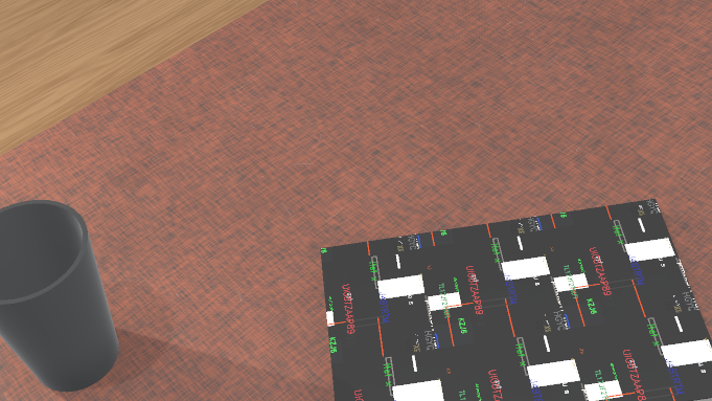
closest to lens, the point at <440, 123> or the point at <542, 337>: the point at <542, 337>
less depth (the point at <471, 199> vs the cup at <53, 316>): the cup at <53, 316>
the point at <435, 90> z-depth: 810 mm
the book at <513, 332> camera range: 634 mm
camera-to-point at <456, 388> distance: 612 mm
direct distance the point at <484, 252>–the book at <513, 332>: 65 mm
